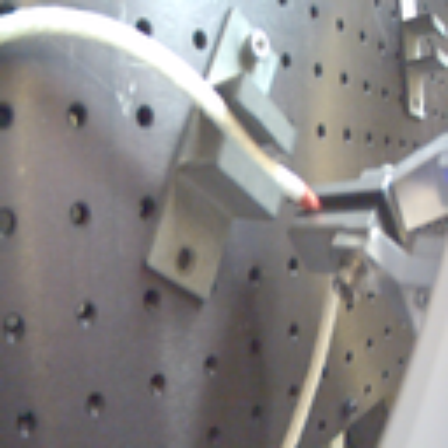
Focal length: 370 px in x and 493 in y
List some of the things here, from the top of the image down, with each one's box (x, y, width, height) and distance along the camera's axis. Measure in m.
1. silver metal bracket: [399, 0, 49, 119], 0.245 m
2. silver metal bracket: [147, 10, 147, 291], 0.128 m

